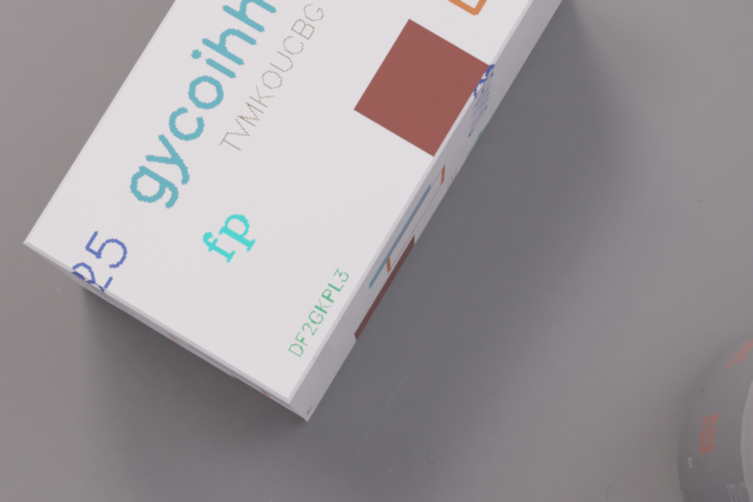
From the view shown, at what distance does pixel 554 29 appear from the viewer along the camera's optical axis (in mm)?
543

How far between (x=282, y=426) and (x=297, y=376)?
0.270 feet

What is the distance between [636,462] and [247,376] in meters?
0.12

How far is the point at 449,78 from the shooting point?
458 millimetres

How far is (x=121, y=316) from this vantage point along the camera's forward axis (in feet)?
1.75

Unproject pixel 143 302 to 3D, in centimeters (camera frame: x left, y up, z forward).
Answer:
(5.1, -1.1, 45.3)

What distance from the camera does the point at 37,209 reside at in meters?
0.54

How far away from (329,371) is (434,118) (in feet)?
0.26

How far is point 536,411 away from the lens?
1.739 ft

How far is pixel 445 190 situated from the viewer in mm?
532

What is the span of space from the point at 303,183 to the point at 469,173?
9.2 centimetres

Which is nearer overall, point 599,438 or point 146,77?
point 146,77

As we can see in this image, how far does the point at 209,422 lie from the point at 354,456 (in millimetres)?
38

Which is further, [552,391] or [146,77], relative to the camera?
[552,391]

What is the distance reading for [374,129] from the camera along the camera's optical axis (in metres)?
0.46

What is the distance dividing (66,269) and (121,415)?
8.5cm

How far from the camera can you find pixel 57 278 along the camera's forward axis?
537 mm

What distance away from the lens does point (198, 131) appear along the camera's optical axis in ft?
1.50

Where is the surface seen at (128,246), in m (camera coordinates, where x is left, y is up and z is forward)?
(0.054, 0.001, 0.455)

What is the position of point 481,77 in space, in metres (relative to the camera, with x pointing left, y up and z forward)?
(-0.023, 0.038, 0.458)
